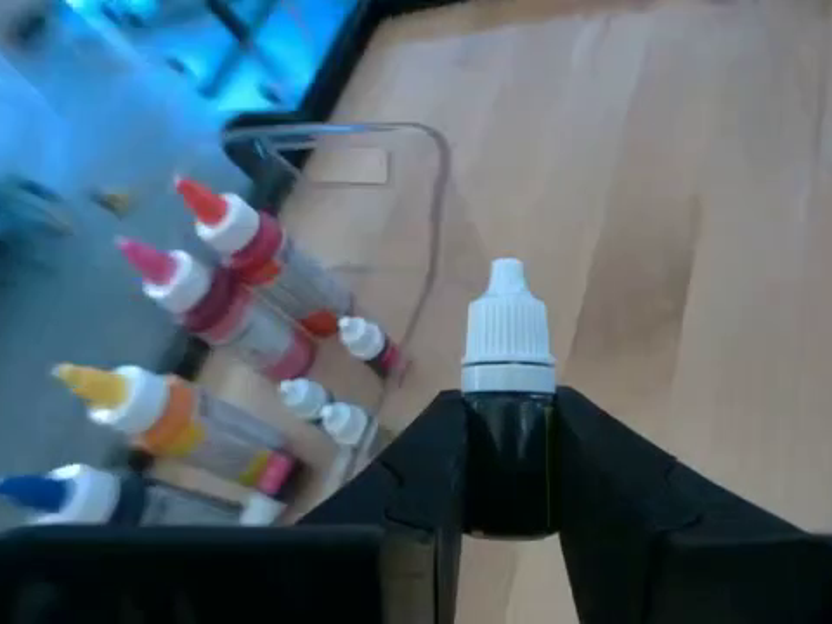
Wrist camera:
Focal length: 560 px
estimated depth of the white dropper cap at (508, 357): 98 millimetres
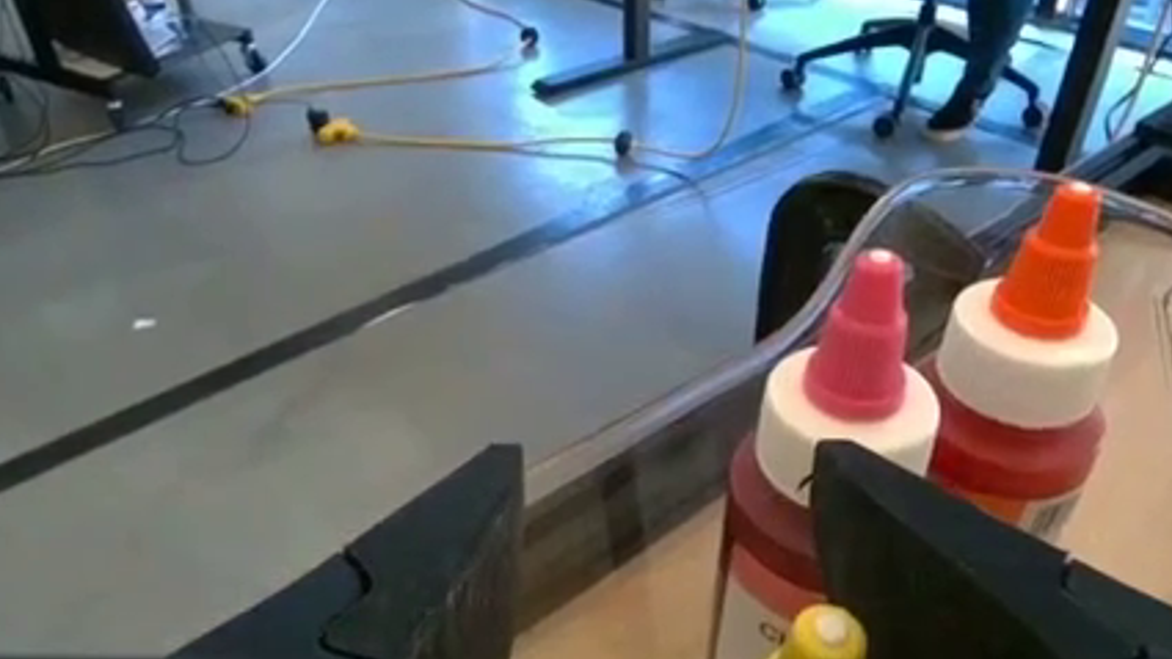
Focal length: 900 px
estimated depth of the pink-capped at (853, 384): 137 millimetres
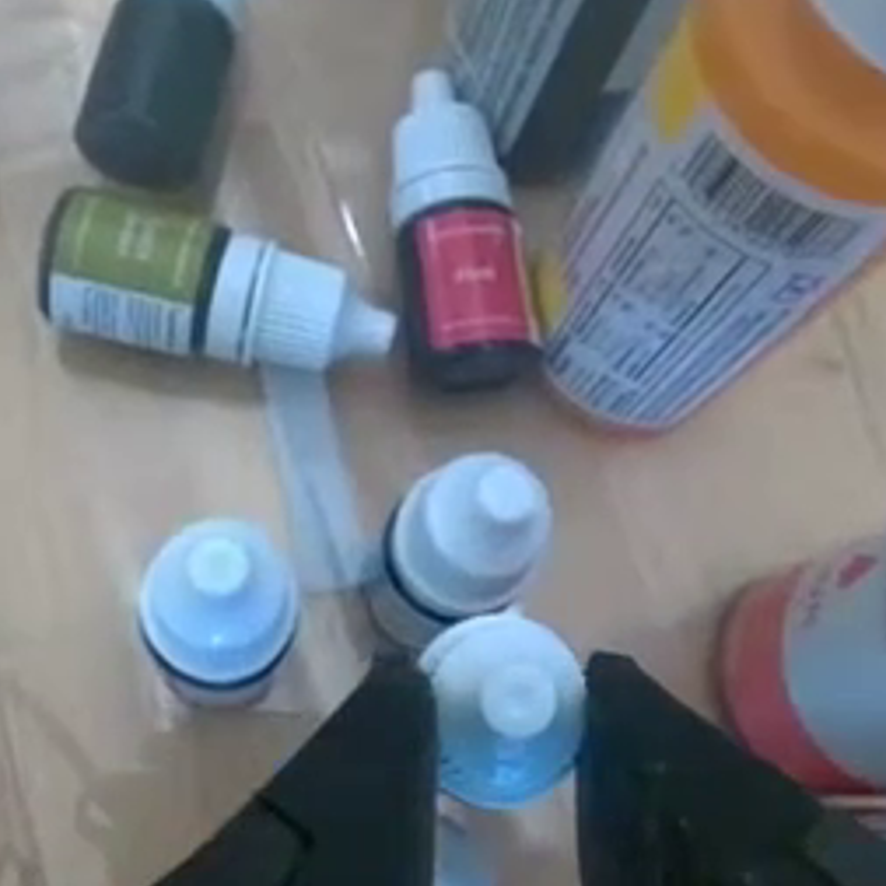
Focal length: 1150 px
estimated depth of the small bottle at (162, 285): 156 millimetres
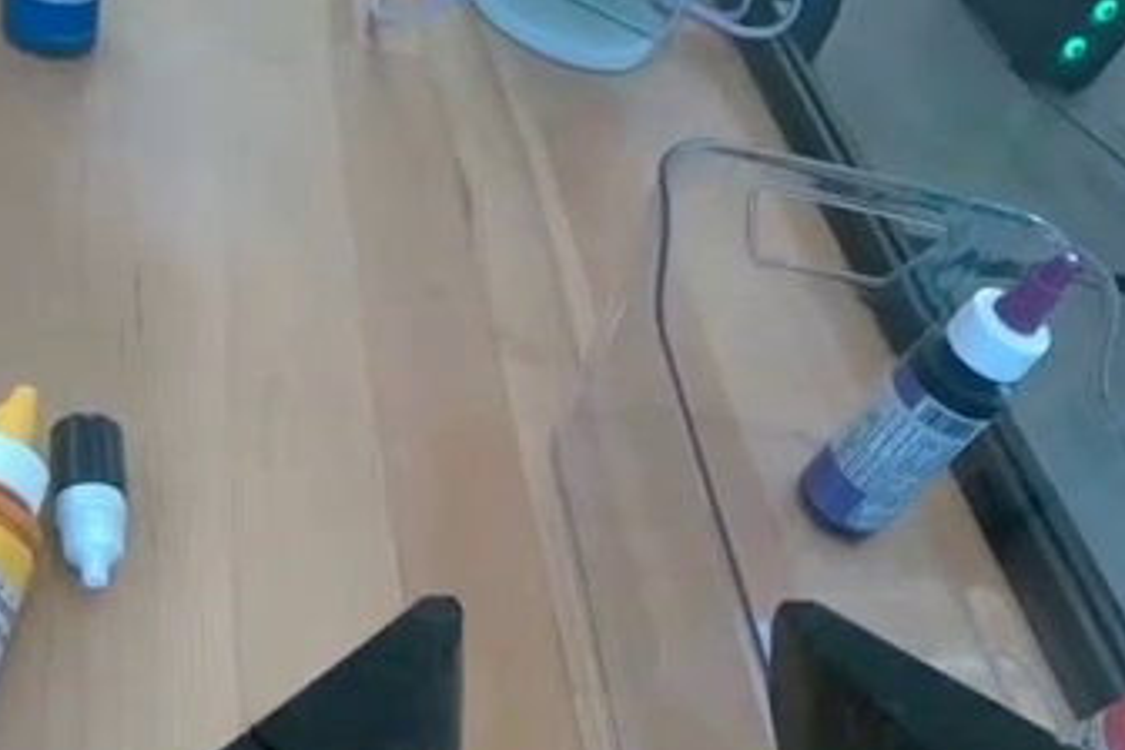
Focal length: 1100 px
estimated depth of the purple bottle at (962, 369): 340 millimetres
